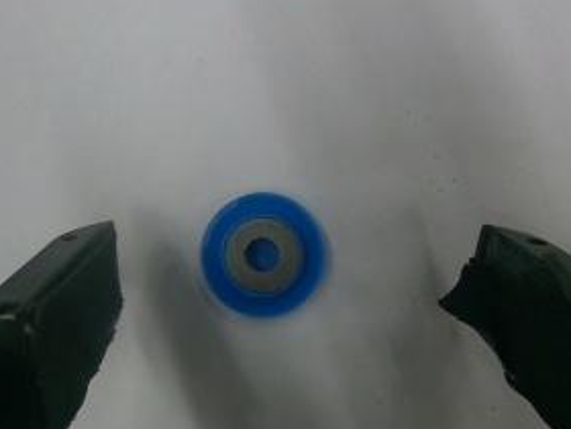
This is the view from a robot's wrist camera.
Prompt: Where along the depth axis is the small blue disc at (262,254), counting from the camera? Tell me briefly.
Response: The camera sees the small blue disc at (262,254) at a depth of 4.2 inches.

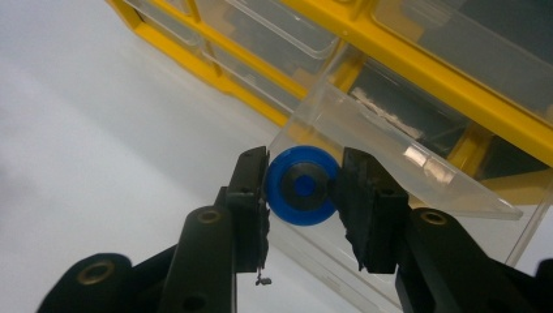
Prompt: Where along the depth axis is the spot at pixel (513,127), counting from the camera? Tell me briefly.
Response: The camera sees the spot at pixel (513,127) at a depth of 4.7 inches.

